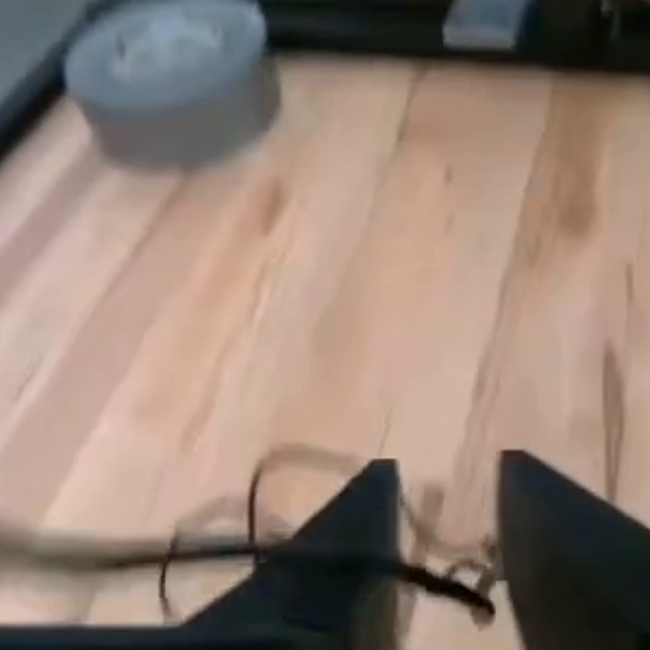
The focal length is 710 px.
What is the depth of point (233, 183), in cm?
44.8
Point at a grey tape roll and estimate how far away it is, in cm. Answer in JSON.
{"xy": [172, 90], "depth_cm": 43.5}
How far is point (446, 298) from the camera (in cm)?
37.5
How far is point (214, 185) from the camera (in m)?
0.45
